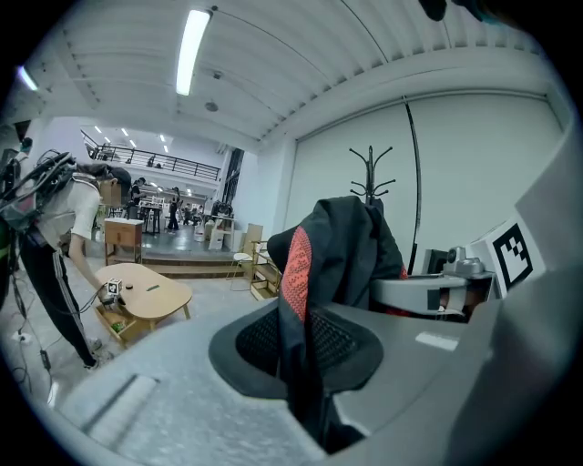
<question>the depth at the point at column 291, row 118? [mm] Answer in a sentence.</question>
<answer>The range from the camera to the point at column 291, row 118 is 1867mm.</answer>
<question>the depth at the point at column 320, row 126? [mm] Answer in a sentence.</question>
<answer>The range from the camera to the point at column 320, row 126 is 1743mm.</answer>
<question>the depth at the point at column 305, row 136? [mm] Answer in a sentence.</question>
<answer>The range from the camera to the point at column 305, row 136 is 2015mm.</answer>
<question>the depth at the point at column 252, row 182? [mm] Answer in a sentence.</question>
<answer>The range from the camera to the point at column 252, row 182 is 2923mm.</answer>
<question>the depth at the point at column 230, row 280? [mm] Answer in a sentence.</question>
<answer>The range from the camera to the point at column 230, row 280 is 2196mm.</answer>
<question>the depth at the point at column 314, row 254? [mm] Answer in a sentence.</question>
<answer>The range from the camera to the point at column 314, row 254 is 99mm.</answer>
